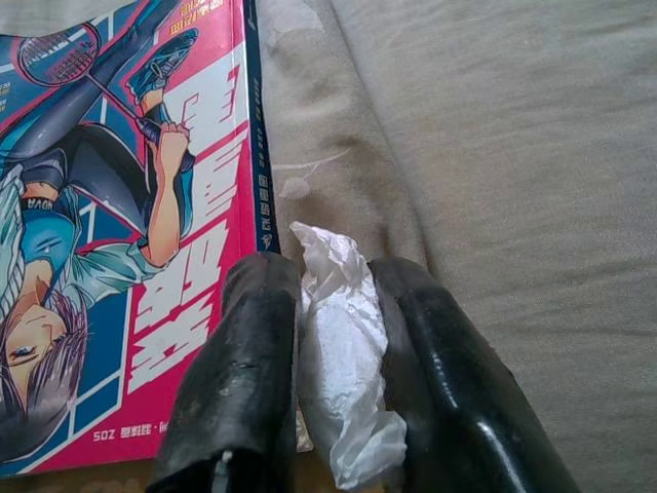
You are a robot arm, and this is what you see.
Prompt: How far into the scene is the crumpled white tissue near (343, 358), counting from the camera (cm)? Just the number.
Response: 7.6

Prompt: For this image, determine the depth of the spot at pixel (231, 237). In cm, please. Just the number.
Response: 14.4

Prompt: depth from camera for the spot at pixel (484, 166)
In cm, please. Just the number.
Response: 14.9

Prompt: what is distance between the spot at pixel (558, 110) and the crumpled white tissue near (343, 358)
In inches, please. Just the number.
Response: 5.2

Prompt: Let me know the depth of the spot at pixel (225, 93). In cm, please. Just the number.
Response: 17.1

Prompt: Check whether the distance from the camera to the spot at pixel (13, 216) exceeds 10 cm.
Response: Yes

